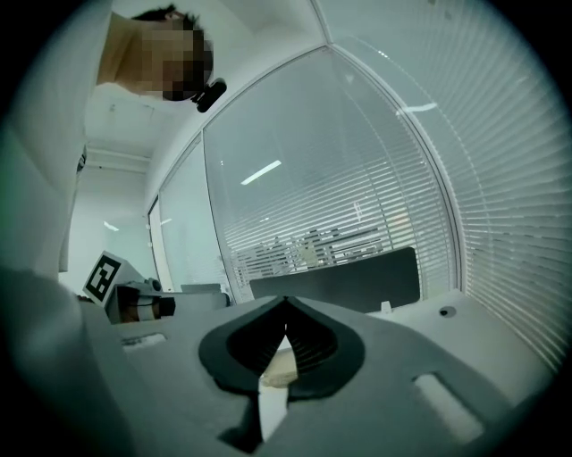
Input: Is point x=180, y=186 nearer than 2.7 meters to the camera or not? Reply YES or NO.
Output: YES.
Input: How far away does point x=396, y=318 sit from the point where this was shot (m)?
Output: Depth: 0.359 meters.
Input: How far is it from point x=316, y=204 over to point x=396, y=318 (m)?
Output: ~0.560 meters
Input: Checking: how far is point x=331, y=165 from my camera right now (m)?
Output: 0.541 meters from the camera.
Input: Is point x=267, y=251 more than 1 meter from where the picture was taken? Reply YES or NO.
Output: NO.
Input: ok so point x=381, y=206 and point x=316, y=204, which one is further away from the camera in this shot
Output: Point x=316, y=204, I'd say.
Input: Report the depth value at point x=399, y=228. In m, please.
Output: Maybe 0.437 meters.
